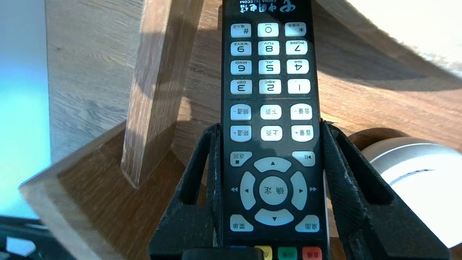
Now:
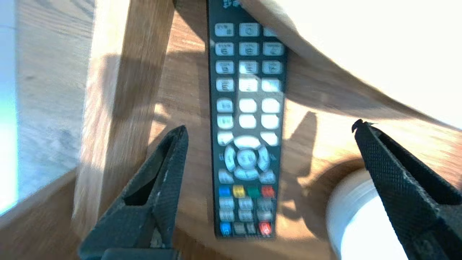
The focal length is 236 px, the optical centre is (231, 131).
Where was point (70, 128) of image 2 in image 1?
[96, 98]
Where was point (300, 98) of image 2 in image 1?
[327, 68]
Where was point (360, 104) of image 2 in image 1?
[386, 75]
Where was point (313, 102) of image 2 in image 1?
[339, 72]
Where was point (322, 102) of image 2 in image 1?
[348, 72]
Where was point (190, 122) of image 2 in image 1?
[219, 89]
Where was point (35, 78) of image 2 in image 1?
[63, 49]
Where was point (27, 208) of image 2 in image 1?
[86, 153]
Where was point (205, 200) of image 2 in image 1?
hidden
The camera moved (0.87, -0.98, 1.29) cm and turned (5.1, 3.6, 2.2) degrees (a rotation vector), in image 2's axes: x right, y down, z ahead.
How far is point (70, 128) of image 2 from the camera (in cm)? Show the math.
Match in image 1: (96, 98)
Lens distortion: small
With the camera's turn undone = (96, 98) rotated by (-5.1, -3.6, -2.2) degrees = (76, 124)
Shift in x = 76 - 70 = 6 px, too small to triangulate
Depth: about 63.9 cm
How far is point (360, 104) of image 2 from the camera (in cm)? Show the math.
Match in image 1: (386, 75)
Lens distortion: small
With the camera's turn undone = (386, 75) rotated by (-5.1, -3.6, -2.2) degrees = (361, 93)
Shift in y = 93 - 104 = -11 px
Pixels from centre = 93 - 131 = -38 px
Depth = (focal length * move down - pixels from centre * move ahead) / shift = (236 * (-0.98) - (-38) * 1.29) / (-11) = (-231.28 - (-49.02)) / (-11) = -182.26 / (-11) = 16.6 cm
